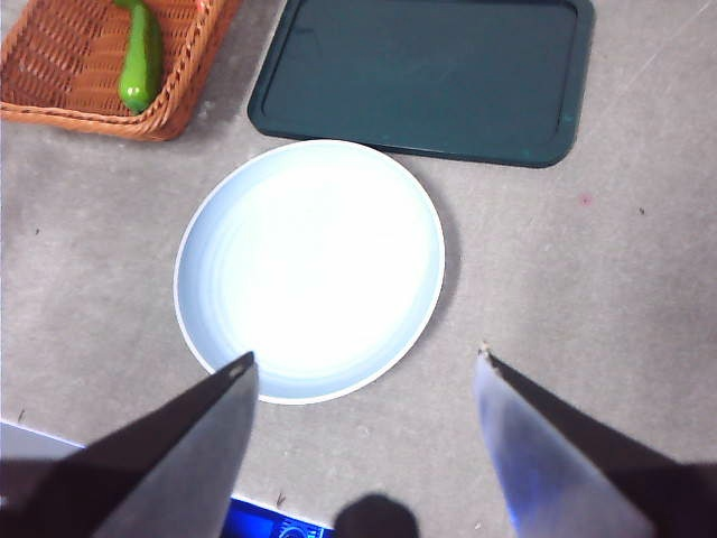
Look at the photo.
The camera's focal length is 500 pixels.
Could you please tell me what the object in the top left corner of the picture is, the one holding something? It is a brown woven basket.
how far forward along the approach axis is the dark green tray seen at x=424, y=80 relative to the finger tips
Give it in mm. 328 millimeters
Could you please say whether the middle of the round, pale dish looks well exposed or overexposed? It looks overexposed, with its middle washed out to bright white.
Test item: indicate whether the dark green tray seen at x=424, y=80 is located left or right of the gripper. right
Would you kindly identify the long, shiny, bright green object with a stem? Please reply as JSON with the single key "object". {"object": "green pepper"}
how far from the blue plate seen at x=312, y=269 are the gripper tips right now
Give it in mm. 253 millimeters
